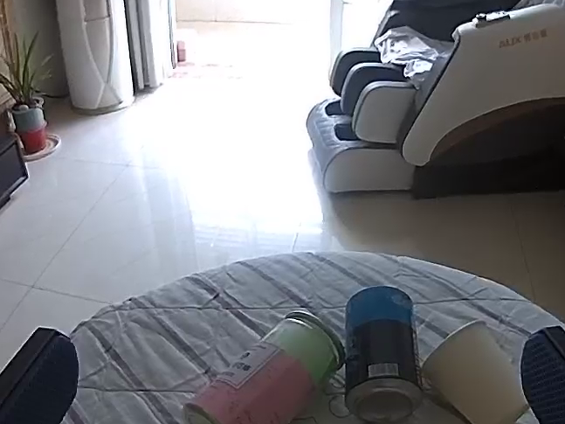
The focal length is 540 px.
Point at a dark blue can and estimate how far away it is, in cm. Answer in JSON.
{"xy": [382, 352], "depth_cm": 42.4}
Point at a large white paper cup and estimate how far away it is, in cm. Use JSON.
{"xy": [470, 368], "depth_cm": 41.2}
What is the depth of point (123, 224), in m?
1.87
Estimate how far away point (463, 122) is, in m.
1.82
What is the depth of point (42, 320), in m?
1.45
